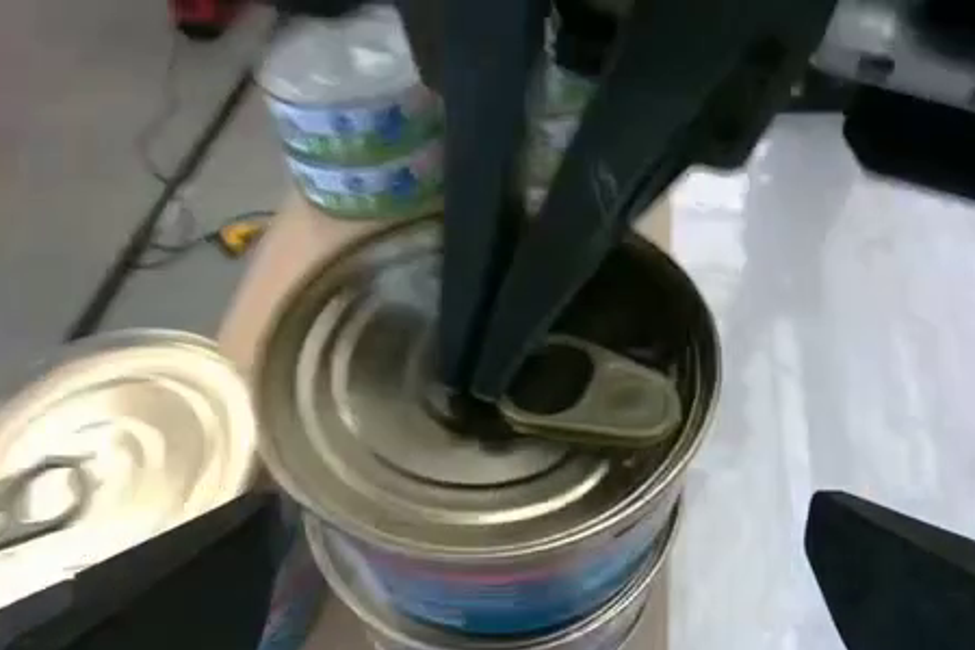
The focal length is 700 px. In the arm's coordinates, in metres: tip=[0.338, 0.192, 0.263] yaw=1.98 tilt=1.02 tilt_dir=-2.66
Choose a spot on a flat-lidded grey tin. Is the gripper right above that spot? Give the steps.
Flat-lidded grey tin: at (490, 521)
Going straight down, the gripper lands at: (550, 524)
Error right in the picture ~ -0.009 m
Error up in the picture ~ 0.001 m
Picture right, in the arm's axes = (cos(yaw), sin(yaw)) = (cos(1.98), sin(1.98)) = (-0.398, 0.917)
Picture up, in the arm's axes = (-sin(yaw), cos(yaw)) = (-0.917, -0.398)
Move = error right * picture right + error up * picture up = -0.009 * (-0.398, 0.917) + 0.001 * (-0.917, -0.398) = (0.003, -0.009) m
Goal = tip + move = (0.338, 0.192) + (0.003, -0.009) = (0.341, 0.183) m
Length of the move = sqrt(0.003**2 + (-0.009)**2) = 0.009 m
Lined up (within 0.02 m)? 0.009 < 0.02, so yes
